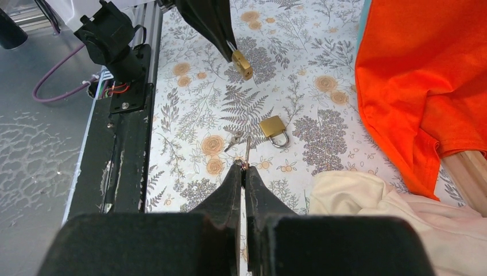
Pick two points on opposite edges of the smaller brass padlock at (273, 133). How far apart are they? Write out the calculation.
Physical size ≈ 3.4 cm
Edges: (267, 137), (285, 127)
Size in pixels = √((285 - 267)² + (137 - 127)²) = 21 px
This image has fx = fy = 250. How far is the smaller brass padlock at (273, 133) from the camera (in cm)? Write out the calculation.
Distance = focal length × physical size / size in pixels = 250 × 3.4 / 21 = 40.5 cm
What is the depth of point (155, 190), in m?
0.398
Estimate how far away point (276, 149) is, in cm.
40.7
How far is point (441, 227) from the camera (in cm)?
24.8
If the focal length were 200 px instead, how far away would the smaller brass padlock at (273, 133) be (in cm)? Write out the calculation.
Distance = focal length × physical size / size in pixels = 200 × 3.4 / 21 = 32.4 cm
